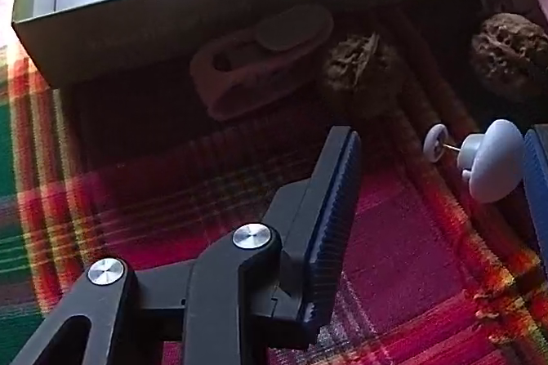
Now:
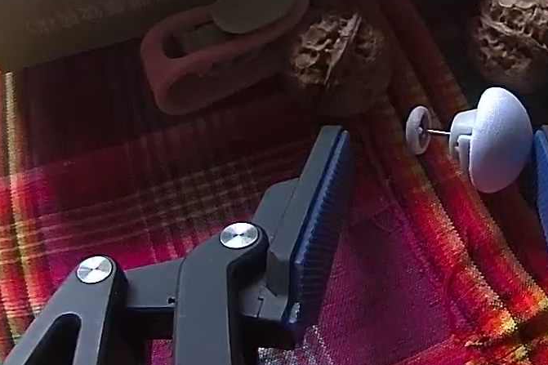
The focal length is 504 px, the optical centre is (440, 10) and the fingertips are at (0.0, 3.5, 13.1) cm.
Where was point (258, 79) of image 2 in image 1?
[295, 88]
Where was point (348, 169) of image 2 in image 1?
[357, 169]
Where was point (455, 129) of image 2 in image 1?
[464, 149]
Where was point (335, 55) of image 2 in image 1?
[360, 66]
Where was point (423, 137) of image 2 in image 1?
[438, 149]
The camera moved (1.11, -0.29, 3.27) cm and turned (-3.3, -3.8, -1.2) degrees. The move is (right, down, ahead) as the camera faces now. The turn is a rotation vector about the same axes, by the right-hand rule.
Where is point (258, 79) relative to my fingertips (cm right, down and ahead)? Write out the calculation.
Same point in image 1: (295, 88)
Lens distortion: small
With the camera's turn undone = (295, 88) rotated by (3.3, 3.8, 1.2) degrees = (330, 55)
Shift in x = 330 - 258 = 72 px
Pixels from centre = 330 - 440 = -110 px
Depth = (focal length * move right - pixels from centre * move ahead) / shift = (504 * 1.11 - (-110) * 3.27) / 72 = (559.44 - (-359.7)) / 72 = 919.14 / 72 = 12.8 cm
Right of the camera ≈ -4.9 cm
Down from the camera ≈ 1.8 cm
From the fingertips = (right, down, depth) - fingertips = (-4.9, 1.8, 12.8) - (0.0, 3.5, 13.1) = (-4.9, -1.7, -0.3) cm
Between the fingers? maybe
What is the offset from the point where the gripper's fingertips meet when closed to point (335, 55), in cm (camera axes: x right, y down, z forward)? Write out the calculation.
Same point in image 1: (360, 66)
Lens distortion: small
With the camera's turn undone = (360, 66) rotated by (3.3, 3.8, 1.2) degrees = (393, 35)
Shift in x = 393 - 335 = 58 px
Pixels from centre = 393 - 440 = -47 px
Depth = (focal length * move right - pixels from centre * move ahead) / shift = (504 * 1.11 - (-47) * 3.27) / 58 = (559.44 - (-153.69)) / 58 = 713.13 / 58 = 12.3 cm
Right of the camera = (x - centre x) * depth / focal length = (335 - 440) * 12.3 / 504 = -2.6 cm
Down from the camera = (y - centre y) * depth / focal length = (55 - 10) * 12.3 / 504 = 1.1 cm
From the fingertips = (right, down, depth) - fingertips = (-2.6, 1.1, 12.3) - (0.0, 3.5, 13.1) = (-2.6, -2.4, -0.8) cm
Between the fingers? no
